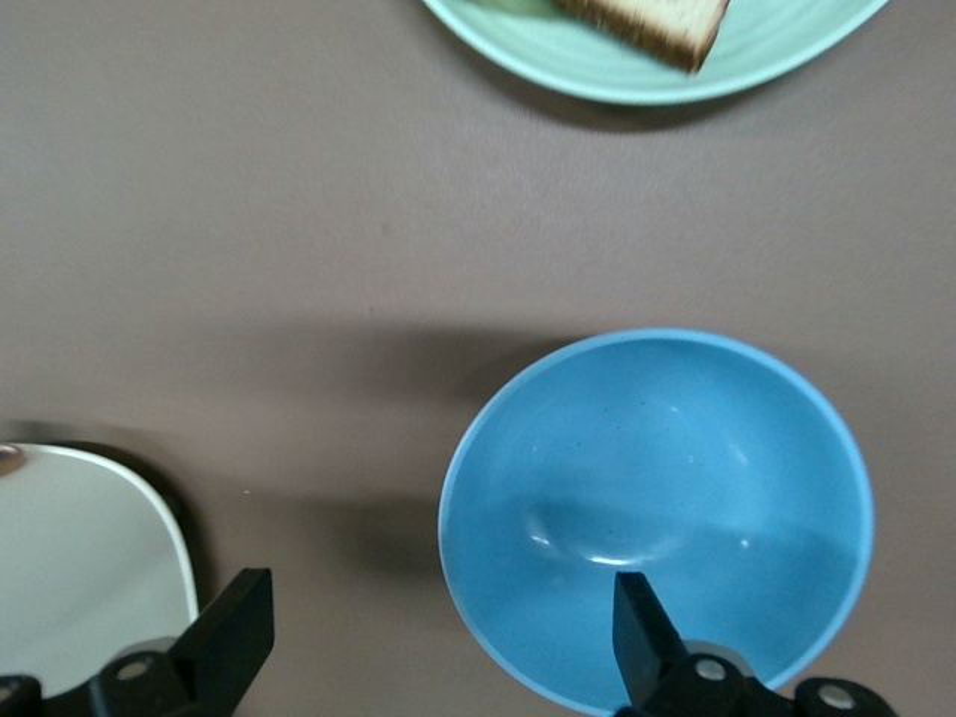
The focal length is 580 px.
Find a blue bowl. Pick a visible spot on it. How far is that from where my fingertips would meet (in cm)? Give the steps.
Where the fingertips would meet: pixel (446, 583), depth ≈ 16.4 cm
Blue bowl: pixel (668, 454), depth ≈ 22.4 cm
Forward = object depth − fingertip depth = 22.4 − 16.4 = 6.0 cm
Right of the fingertips ≈ 8.2 cm
Down from the fingertips ≈ -2.7 cm
Distance = √(forward² + right² + down²) = √(6.0² + 8.2² + (-2.7)²) = 10.5 cm
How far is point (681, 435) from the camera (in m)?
0.221
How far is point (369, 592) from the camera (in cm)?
25.3
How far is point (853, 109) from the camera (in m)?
0.204
